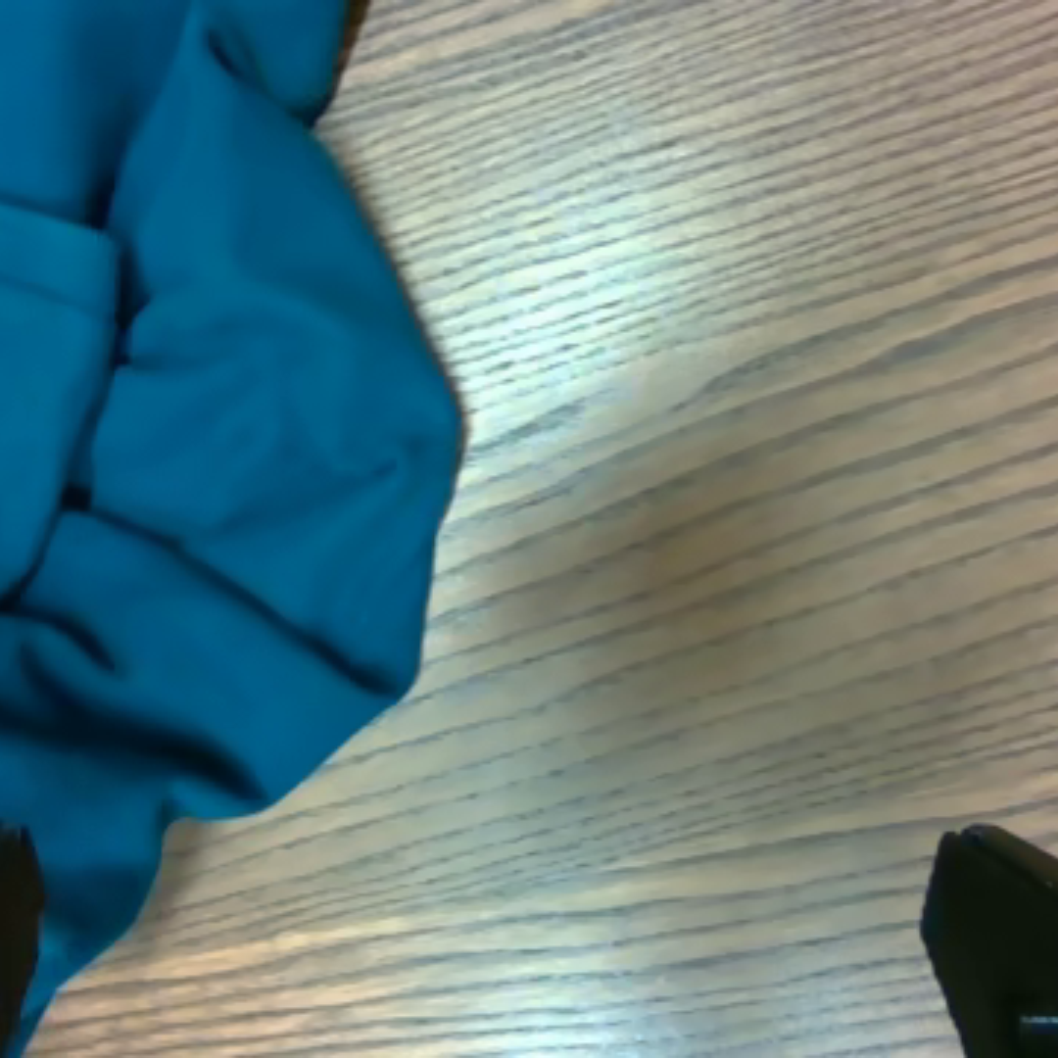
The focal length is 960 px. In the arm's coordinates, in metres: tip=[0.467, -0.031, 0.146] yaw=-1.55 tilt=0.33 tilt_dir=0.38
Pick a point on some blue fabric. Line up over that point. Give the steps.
Blue fabric: at (4, 415)
Where the gripper would land: (556, 589)
Gap right in the image ≈ -0.146 m
Gap up in the image ≈ 0.043 m
Image right, in the arm's axes = (cos(yaw), sin(yaw)) = (cos(-1.55), sin(-1.55)) = (0.021, -1.000)
Image up, in the arm's axes = (-sin(yaw), cos(yaw)) = (1.000, 0.021)
Move = gap right × image right + gap up × image up = -0.146 × (0.021, -1.000) + 0.043 × (1.000, 0.021) = (0.040, 0.147) m
Goal = tip + move = (0.467, -0.031) + (0.040, 0.147) = (0.507, 0.116) m
Length of the move = √(0.040² + 0.147²) = 0.152 m
Lined up already (within 0.02 m)? 0.152 ≥ 0.02, so no
